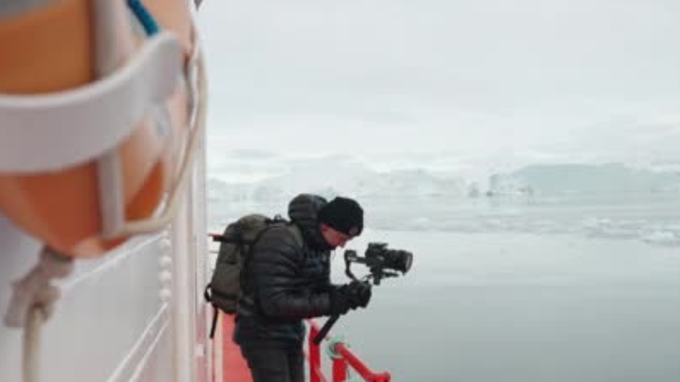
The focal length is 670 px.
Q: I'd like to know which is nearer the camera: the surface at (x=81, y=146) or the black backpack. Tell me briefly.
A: It's the surface at (x=81, y=146).
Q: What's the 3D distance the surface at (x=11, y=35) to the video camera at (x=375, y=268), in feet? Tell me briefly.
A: Roughly 8.3 feet.
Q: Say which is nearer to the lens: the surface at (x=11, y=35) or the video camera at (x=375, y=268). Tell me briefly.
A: Closer: the surface at (x=11, y=35)
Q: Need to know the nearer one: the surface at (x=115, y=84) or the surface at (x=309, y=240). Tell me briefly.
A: That would be the surface at (x=115, y=84).
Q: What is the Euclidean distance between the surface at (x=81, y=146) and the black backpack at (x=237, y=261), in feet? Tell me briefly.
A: About 7.3 feet apart.
